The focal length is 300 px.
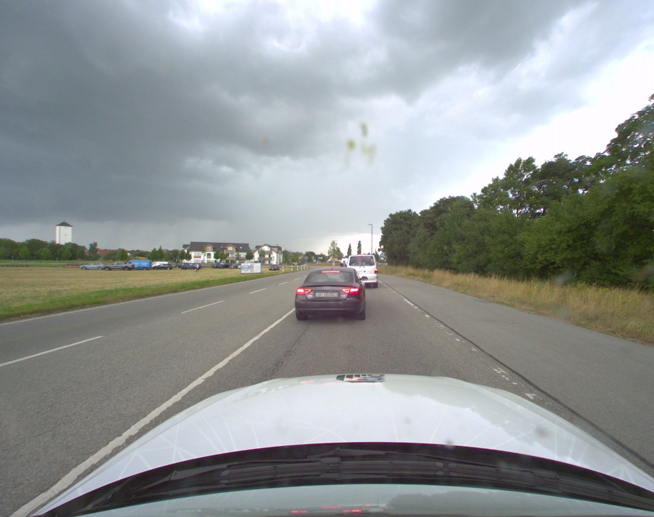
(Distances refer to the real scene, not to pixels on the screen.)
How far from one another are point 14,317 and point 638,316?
1697cm

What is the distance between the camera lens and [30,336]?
7.25m

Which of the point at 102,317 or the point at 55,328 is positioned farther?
the point at 102,317

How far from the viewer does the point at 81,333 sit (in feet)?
24.1

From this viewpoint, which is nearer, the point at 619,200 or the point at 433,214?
the point at 619,200

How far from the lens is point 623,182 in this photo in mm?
10456

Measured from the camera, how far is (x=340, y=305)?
7.01 meters

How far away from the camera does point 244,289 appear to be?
18.1 metres

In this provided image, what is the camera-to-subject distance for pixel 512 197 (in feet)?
111

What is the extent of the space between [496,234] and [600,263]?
822cm

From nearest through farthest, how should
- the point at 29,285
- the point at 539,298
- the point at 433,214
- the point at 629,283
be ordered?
the point at 539,298 < the point at 629,283 < the point at 29,285 < the point at 433,214

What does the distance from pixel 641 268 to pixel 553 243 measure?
12.1ft

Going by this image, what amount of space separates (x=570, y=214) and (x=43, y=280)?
5220 centimetres

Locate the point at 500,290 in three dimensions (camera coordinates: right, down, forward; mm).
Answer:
(8036, 1464, 12974)

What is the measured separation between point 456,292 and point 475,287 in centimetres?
161

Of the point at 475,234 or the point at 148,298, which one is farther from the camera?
the point at 475,234

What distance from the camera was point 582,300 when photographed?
326 inches

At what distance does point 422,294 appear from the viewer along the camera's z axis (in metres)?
13.8

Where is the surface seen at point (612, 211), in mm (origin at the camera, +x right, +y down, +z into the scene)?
(13763, -2220, 13033)

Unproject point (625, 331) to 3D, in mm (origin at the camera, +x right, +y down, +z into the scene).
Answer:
(6963, 1689, 6257)

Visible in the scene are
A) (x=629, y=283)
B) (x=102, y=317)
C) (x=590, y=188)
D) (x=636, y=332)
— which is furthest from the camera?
(x=590, y=188)

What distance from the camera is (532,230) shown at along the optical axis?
16.8 meters

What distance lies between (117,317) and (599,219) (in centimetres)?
2062
